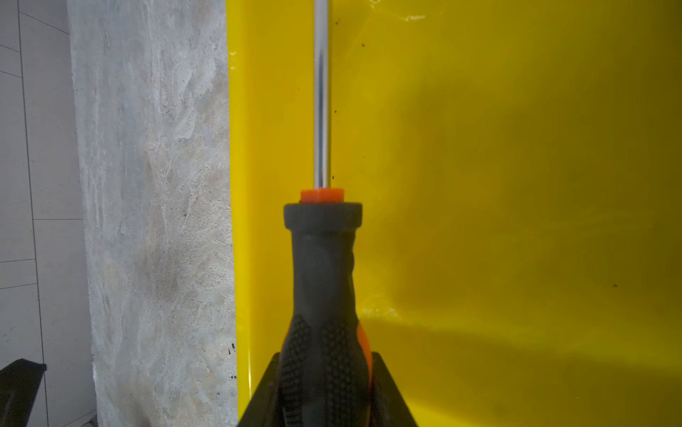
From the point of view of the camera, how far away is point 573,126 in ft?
0.31

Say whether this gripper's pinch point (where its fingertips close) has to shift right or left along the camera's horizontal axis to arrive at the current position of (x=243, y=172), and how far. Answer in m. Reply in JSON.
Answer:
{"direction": "left", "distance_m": 0.036}

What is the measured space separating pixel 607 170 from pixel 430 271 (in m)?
0.08

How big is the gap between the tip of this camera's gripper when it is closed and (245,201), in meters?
0.07

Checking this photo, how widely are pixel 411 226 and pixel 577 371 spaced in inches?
3.36

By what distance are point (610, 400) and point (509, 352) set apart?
1.33 inches

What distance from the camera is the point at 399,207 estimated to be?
0.424 feet

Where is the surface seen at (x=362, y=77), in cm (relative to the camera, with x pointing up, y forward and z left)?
(7.6, 13.3, -1.7)

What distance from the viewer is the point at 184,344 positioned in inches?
10.70

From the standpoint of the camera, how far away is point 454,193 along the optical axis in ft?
0.38

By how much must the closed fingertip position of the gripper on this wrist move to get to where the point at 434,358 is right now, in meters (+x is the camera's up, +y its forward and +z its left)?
(-0.015, 0.030, -0.055)

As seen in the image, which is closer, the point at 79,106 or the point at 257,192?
the point at 257,192

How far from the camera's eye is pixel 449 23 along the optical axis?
0.11 m

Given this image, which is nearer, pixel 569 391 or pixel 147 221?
pixel 569 391

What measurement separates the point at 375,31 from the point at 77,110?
545mm

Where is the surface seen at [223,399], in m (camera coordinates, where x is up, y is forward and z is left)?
(-0.164, 0.239, 0.107)

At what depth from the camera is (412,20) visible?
12.1cm

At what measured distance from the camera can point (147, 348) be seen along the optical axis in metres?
0.32

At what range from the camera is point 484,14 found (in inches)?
4.20

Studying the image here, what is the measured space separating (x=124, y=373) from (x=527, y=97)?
55.8 cm

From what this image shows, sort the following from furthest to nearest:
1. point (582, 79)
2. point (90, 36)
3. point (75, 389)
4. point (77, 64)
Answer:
point (75, 389)
point (77, 64)
point (90, 36)
point (582, 79)

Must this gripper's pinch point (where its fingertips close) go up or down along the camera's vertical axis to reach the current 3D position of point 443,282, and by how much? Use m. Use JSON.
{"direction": "up", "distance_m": 0.023}

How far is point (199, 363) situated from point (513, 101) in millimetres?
331

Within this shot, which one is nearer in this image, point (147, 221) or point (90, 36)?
point (147, 221)

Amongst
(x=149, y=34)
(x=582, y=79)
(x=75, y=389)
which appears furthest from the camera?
(x=75, y=389)

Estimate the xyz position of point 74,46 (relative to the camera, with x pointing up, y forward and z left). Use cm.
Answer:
(27.7, 39.8, 42.6)

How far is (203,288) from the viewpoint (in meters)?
0.25
